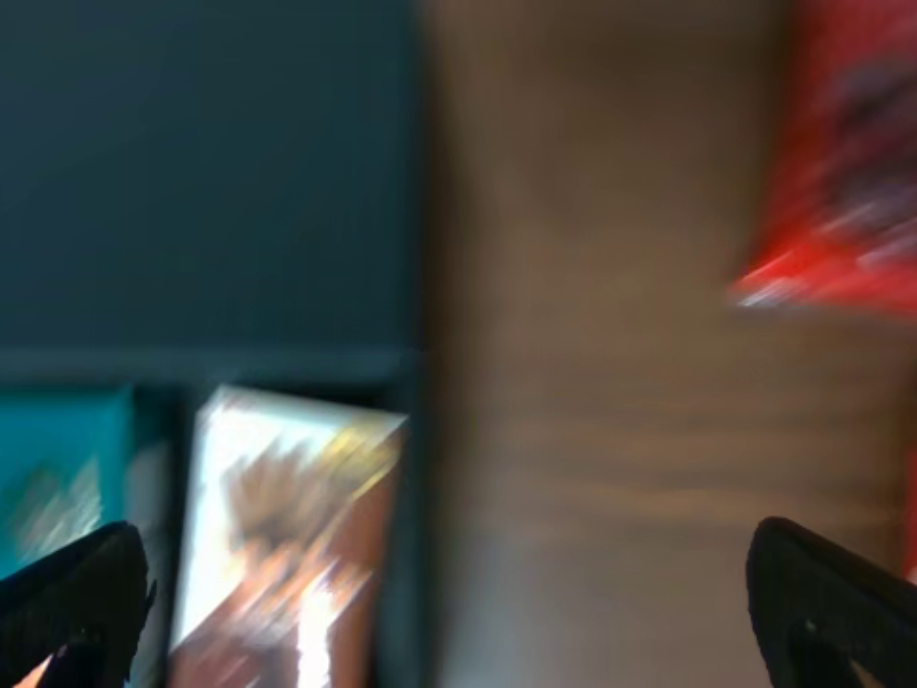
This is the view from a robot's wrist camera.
If you guide a person sharing the camera's view toward the red packet seen at (908, 211) by clock directions, with 12 straight ahead, is it closer to 9 o'clock or 3 o'clock?
3 o'clock.

If x were measured rightward from the left edge, which of the teal cookie box seen at (25, 451) and the image centre would have the higher x, the object or the centre?
The centre.

